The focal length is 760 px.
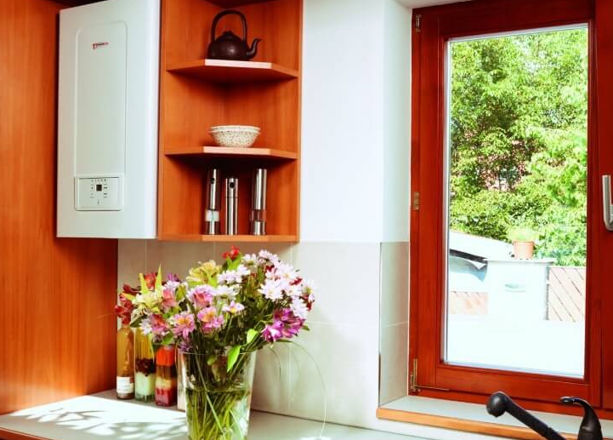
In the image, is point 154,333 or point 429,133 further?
point 429,133

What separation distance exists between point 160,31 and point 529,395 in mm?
1487

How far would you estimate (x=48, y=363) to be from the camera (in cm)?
239

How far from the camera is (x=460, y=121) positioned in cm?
228

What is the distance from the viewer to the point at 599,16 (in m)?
2.03

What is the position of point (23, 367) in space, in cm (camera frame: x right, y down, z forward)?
(-86, 45, 231)

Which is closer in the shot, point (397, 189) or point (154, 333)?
point (154, 333)

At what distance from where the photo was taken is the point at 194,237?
2.18m

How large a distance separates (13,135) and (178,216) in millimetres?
557

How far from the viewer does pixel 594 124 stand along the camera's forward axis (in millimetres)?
2059

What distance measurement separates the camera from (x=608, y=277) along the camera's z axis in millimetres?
2010

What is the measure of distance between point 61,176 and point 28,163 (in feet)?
0.34

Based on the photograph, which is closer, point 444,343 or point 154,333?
point 154,333

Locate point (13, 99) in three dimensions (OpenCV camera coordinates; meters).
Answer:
(-0.89, -0.36, 2.30)

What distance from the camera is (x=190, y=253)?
8.28 feet

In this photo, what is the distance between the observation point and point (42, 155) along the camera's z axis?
7.83ft

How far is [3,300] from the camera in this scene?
7.41 ft

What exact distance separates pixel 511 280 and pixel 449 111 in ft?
1.76

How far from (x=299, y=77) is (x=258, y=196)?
1.26 ft

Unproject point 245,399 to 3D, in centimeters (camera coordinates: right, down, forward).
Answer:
(-15, 45, 190)

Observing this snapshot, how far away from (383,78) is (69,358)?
1.34 metres
